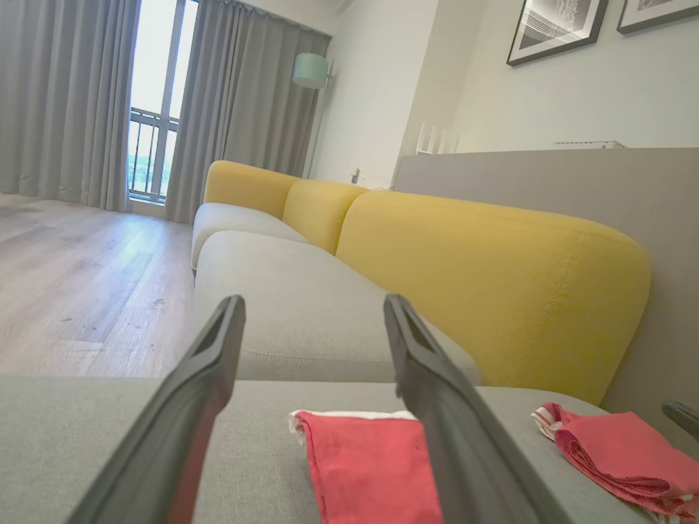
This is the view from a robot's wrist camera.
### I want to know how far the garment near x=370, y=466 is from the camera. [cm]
~24.1 centimetres

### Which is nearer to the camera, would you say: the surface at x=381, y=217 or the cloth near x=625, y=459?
the cloth near x=625, y=459

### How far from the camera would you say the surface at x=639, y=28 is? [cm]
~124.9 centimetres

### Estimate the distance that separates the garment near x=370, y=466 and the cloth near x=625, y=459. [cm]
~32.8 centimetres

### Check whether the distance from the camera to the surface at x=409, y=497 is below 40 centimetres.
yes

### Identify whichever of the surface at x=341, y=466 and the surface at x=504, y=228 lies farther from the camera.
the surface at x=504, y=228

